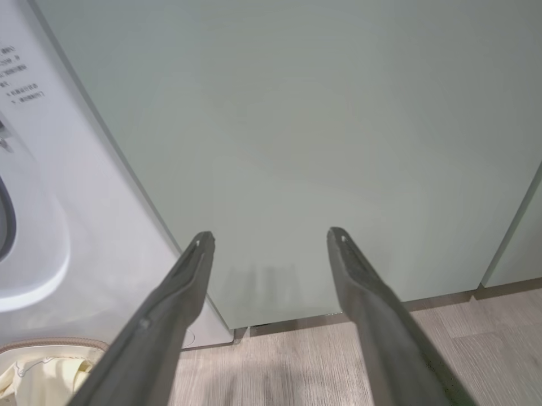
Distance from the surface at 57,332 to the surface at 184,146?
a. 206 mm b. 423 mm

b

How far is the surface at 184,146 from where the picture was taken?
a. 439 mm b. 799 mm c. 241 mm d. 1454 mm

c

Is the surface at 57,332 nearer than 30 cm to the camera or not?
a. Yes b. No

b

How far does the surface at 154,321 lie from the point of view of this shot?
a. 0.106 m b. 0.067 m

b

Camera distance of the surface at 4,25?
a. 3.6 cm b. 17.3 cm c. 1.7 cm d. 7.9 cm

b

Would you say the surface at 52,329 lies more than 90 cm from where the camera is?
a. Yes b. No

b

